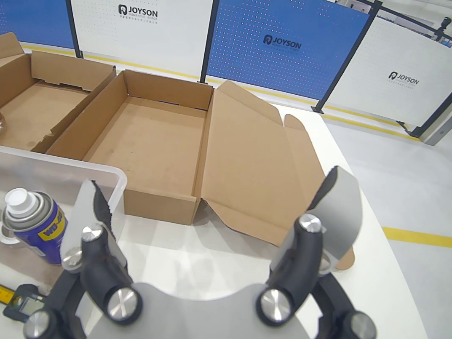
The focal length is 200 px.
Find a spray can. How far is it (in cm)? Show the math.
Pixel: (39, 225)
Edge pixels: (23, 242), (54, 201)
Size in the image = √((54 - 23)² + (242 - 201)²) = 51 px
Actual size ≈ 4.6 cm
Depth = focal length · actual size / size in the image = 200 · 4.6 / 51 = 18.0 cm
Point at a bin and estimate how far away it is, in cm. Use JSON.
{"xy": [39, 163], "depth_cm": 22.3}
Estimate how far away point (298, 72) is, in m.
2.201
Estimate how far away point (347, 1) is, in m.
1.834
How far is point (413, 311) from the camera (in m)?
0.259
